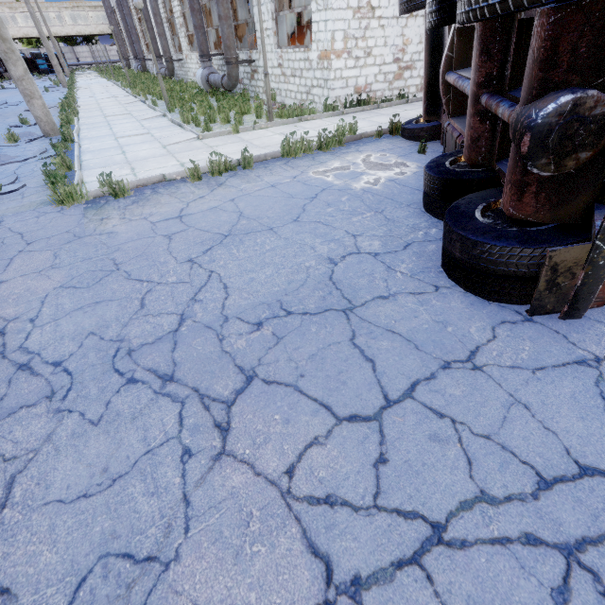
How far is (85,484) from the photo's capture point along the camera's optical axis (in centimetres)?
181

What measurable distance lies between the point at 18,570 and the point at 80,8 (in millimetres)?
67515

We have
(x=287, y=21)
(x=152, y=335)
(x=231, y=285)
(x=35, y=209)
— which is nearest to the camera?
(x=152, y=335)

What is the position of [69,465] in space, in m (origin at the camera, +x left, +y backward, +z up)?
(1.47, -1.90, -1.03)

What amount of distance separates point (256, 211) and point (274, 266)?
1.59m

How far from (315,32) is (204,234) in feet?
32.1

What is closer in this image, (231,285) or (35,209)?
(231,285)

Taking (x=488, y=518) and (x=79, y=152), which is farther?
(x=79, y=152)

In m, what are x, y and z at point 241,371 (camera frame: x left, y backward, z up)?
(0.48, -2.39, -0.54)

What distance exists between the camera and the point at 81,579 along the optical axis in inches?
58.5

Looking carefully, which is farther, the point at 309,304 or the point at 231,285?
the point at 231,285

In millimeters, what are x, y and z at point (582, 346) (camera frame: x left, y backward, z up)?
(-2224, -2400, -349)

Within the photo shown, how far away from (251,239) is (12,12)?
2566 inches

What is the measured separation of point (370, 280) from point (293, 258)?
3.14 feet

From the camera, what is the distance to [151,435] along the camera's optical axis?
6.64 feet

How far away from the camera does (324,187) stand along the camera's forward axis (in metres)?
5.29

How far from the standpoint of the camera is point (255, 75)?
46.5ft

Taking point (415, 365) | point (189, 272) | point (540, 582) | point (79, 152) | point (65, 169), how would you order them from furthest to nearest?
point (79, 152) > point (65, 169) > point (189, 272) > point (415, 365) > point (540, 582)

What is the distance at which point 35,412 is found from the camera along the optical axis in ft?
7.22

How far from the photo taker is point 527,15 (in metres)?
2.61

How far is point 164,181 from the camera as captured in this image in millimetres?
5969

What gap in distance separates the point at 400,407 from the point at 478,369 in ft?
2.38

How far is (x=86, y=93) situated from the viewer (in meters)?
21.5
